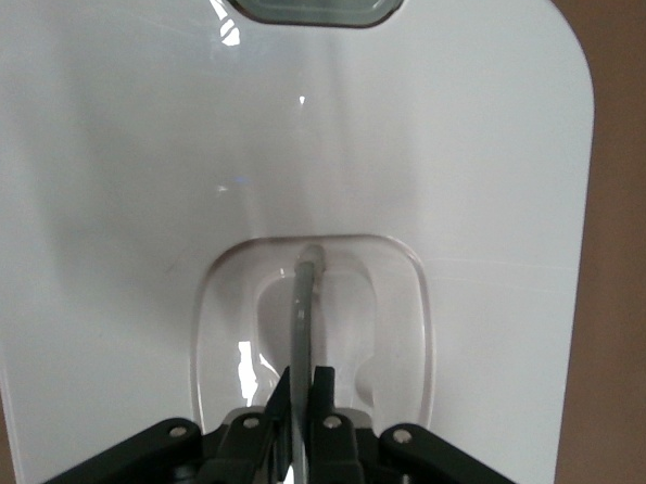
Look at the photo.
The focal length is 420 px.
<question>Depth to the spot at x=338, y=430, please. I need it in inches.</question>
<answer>Roughly 4 inches</answer>
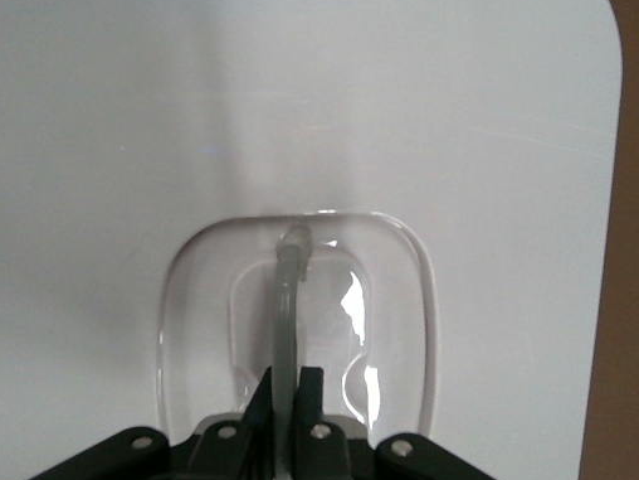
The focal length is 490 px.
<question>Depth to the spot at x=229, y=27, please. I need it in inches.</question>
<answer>Roughly 6 inches</answer>
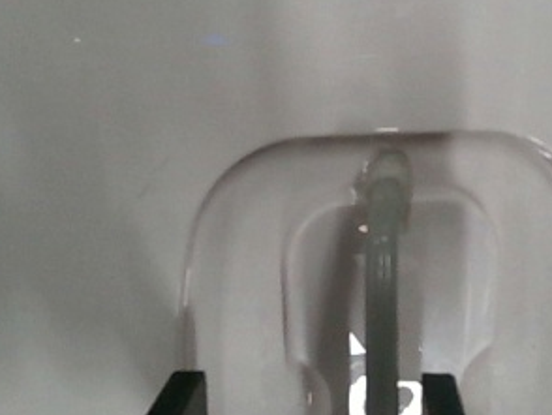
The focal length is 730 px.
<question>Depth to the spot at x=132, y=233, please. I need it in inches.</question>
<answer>Roughly 6 inches</answer>
